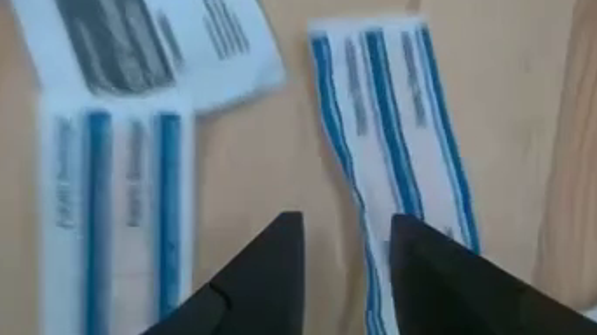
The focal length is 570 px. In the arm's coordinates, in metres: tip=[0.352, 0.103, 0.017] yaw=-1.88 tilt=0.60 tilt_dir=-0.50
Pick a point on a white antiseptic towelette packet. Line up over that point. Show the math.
White antiseptic towelette packet: pixel (116, 177)
Going straight down, the gripper lands at: (320, 239)
Gap right in the picture ≈ -0.049 m
Gap up in the picture ≈ 0.014 m
Picture right, in the arm's axes = (cos(yaw), sin(yaw)) = (cos(-1.88), sin(-1.88)) = (-0.304, -0.953)
Picture up, in the arm's axes = (-sin(yaw), cos(yaw)) = (0.953, -0.304)
Move = gap right × picture right + gap up × picture up = -0.049 × (-0.304, -0.953) + 0.014 × (0.953, -0.304) = (0.028, 0.042) m
New position = tip + move = (0.352, 0.103) + (0.028, 0.042) = (0.380, 0.145) m
Distance to move = √(0.028² + 0.042²) = 0.050 m
Lined up before the move (within 0.02 m)? 0.050 ≥ 0.02, so no
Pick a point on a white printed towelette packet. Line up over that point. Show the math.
White printed towelette packet: pixel (140, 11)
Going straight down, the gripper lands at: (320, 239)
Gap right in the picture ≈ -0.046 m
Gap up in the picture ≈ 0.057 m
Picture right, in the arm's axes = (cos(yaw), sin(yaw)) = (cos(-1.88), sin(-1.88)) = (-0.304, -0.953)
Picture up, in the arm's axes = (-sin(yaw), cos(yaw)) = (0.953, -0.304)
Move = gap right × picture right + gap up × picture up = -0.046 × (-0.304, -0.953) + 0.057 × (0.953, -0.304) = (0.068, 0.027) m
New position = tip + move = (0.352, 0.103) + (0.068, 0.027) = (0.420, 0.130) m
Distance to move = √(0.068² + 0.027²) = 0.073 m
Lined up before the move (within 0.02 m)? 0.073 ≥ 0.02, so no
